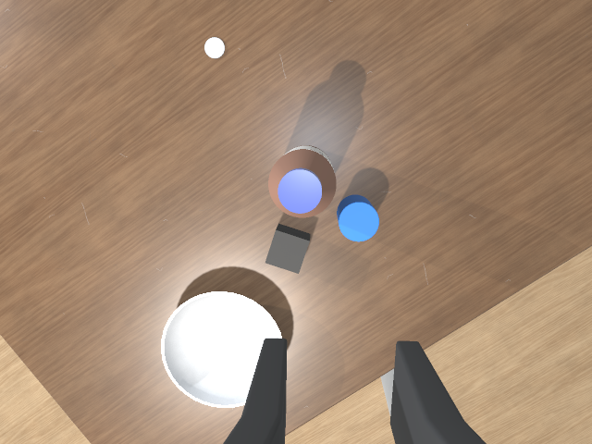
Between the coin near (215, 47) and the bottle near (302, 181), which is nearer the lens?

bottle

Measure how far the surface at (350, 51) and the cylinder near (357, 218) are from each other. Measure in metres.

0.157

Estimate depth: the surface at (555, 8). Measure in metres.

0.458

So how far is the bottle near (302, 181) from the cube near (288, 248), in metres?

0.142

In this picture, how far from the camera is the surface at (286, 68), in metres?

0.478

quick q: the bowl near (215, 347) under 0.3 metres from the cam?

no

